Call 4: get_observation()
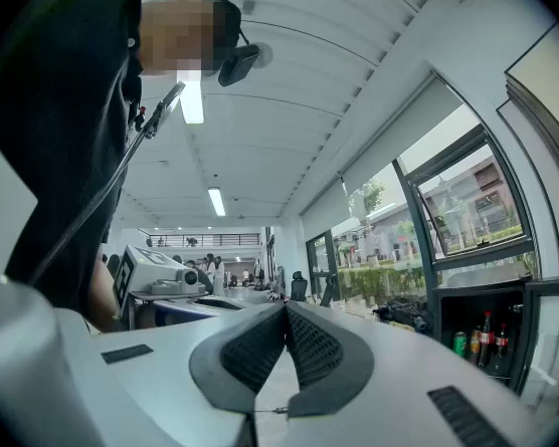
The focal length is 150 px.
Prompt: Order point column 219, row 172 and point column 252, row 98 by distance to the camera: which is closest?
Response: point column 252, row 98

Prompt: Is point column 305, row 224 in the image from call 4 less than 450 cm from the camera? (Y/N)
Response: Y

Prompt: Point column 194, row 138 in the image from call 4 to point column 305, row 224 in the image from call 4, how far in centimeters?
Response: 276 cm

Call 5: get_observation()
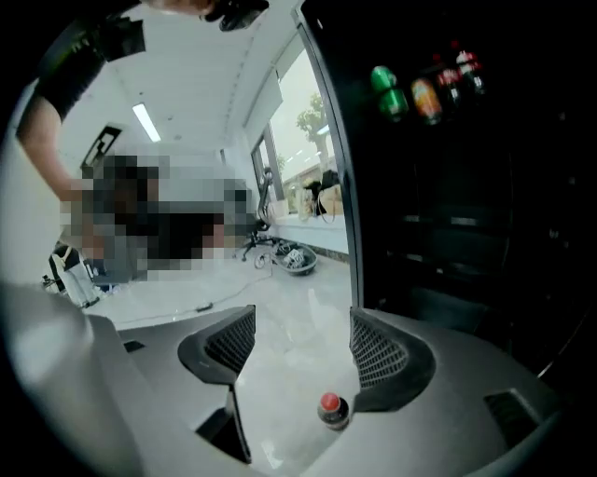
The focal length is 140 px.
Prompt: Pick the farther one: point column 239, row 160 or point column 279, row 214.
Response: point column 239, row 160

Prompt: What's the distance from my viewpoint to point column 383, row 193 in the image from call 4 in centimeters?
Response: 156 cm

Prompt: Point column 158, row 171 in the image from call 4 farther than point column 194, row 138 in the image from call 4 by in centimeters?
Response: 41 cm

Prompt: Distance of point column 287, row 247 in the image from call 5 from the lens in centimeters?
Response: 154 cm

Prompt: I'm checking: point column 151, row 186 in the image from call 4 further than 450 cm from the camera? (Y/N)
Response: N

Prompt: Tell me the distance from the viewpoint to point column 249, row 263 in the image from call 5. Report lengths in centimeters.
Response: 156 cm

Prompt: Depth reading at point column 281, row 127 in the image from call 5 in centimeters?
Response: 172 cm

